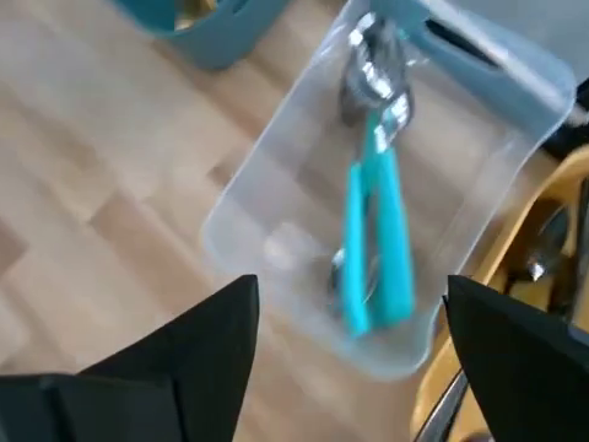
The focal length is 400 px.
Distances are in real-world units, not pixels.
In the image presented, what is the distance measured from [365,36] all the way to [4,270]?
0.32 metres

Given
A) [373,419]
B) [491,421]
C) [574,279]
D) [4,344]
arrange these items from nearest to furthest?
[491,421] < [574,279] < [373,419] < [4,344]

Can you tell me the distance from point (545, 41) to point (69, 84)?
38.0cm

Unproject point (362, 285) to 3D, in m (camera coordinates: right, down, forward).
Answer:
(0.042, 0.040, 0.244)

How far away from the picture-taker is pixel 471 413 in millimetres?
240

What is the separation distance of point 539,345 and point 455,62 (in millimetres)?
245

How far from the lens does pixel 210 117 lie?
0.32 meters

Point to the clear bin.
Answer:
(281, 184)

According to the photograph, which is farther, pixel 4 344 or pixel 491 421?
pixel 4 344

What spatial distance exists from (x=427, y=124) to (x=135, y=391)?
0.942 feet

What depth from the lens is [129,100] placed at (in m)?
0.33

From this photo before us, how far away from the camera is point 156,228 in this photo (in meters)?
0.31

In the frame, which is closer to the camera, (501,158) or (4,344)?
(501,158)

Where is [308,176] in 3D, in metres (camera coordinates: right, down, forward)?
(0.011, -0.034, 0.301)

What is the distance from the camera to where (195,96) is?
1.046 ft

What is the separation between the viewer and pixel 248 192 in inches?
12.00

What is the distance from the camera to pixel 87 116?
327 millimetres

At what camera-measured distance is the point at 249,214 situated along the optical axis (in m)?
0.30
